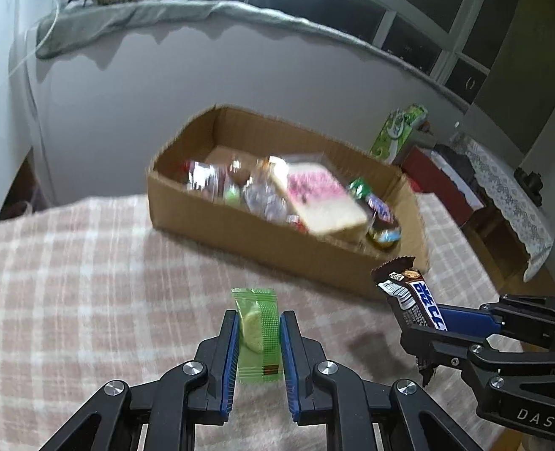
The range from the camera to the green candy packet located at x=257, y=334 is 4.3 in.
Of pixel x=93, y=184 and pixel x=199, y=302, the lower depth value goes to pixel x=199, y=302.
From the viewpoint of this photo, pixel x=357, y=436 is 1.8 in away.
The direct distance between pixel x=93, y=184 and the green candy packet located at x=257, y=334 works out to 29.2 in.
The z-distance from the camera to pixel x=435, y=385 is 7.4 in.
